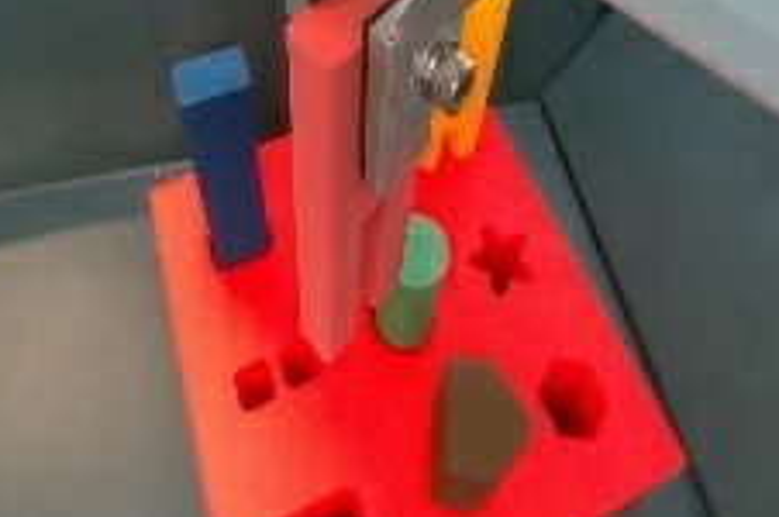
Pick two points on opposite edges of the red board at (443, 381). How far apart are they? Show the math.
Actual span ~ 23.3 cm
Endpoints: (195, 431), (621, 346)
Span in pixels = sqrt((621 - 195)**2 + (431 - 346)**2) = 434 px
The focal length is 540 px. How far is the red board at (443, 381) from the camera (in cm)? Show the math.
Depth = focal length * actual span / span in pixels = 540 * 23.3 / 434 = 29.0 cm
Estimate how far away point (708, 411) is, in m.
0.314
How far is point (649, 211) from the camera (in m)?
0.359
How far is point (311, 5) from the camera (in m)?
0.127
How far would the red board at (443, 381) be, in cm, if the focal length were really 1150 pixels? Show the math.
Depth = focal length * actual span / span in pixels = 1150 * 23.3 / 434 = 61.7 cm
